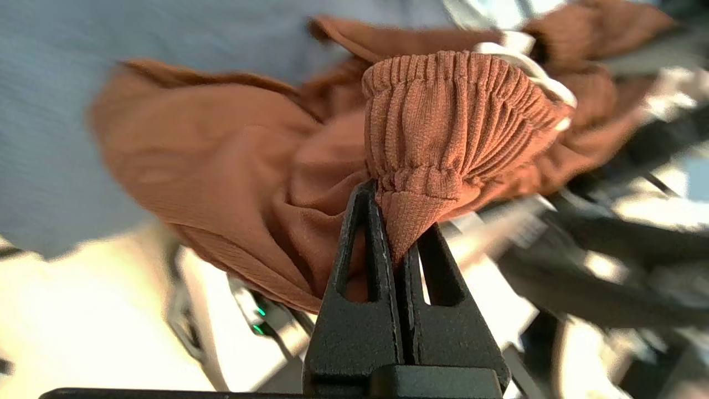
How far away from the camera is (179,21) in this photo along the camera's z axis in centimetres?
37.2

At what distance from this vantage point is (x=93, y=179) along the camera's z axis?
370mm

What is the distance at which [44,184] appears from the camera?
0.35 meters

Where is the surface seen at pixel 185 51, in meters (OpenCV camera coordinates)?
(-0.183, -0.160, 0.380)

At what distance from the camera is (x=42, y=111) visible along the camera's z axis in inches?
13.12

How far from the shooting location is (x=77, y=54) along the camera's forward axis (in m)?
0.33

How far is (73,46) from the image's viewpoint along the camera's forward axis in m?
0.33

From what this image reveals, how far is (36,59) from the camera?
322 millimetres

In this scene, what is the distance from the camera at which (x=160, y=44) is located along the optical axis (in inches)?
14.47

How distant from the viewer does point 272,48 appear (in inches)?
17.02
